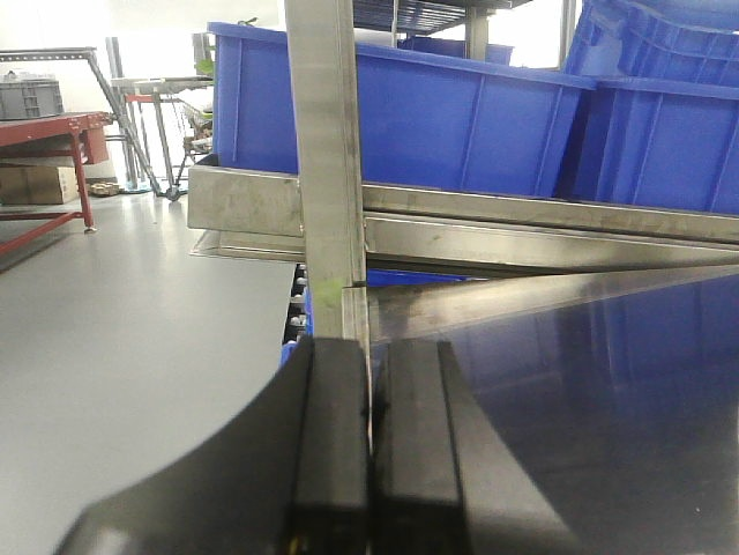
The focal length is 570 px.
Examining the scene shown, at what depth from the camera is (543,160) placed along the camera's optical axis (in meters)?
0.717

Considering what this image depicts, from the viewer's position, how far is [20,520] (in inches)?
47.80

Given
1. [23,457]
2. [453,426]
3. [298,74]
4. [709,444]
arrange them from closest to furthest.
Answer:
[453,426], [709,444], [298,74], [23,457]

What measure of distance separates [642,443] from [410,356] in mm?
294

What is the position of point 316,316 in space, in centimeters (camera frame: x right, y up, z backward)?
(-4.3, -6.9, -61.5)

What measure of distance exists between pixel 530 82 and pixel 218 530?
0.701m

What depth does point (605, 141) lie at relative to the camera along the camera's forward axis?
2.239 ft

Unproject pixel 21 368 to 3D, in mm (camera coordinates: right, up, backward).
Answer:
(-1056, -366, -1813)

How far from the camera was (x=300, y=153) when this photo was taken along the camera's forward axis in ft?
1.862

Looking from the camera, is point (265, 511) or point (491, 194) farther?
point (491, 194)

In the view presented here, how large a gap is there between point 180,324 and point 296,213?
162.1cm

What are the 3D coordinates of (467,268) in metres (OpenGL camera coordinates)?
(0.122, -0.019, -0.636)

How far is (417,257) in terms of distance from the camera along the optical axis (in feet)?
2.019

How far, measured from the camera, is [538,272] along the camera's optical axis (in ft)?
2.113

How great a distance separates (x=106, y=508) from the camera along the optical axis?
6.5cm

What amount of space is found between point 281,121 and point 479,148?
0.246 m

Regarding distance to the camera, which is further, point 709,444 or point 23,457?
point 23,457

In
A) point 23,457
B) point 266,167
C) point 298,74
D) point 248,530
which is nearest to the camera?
point 248,530

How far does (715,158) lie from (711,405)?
41.4 cm

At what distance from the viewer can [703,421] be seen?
35.7 centimetres

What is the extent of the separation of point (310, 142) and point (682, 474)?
15.97 inches

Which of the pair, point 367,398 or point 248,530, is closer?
point 248,530

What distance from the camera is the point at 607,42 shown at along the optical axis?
0.772 metres
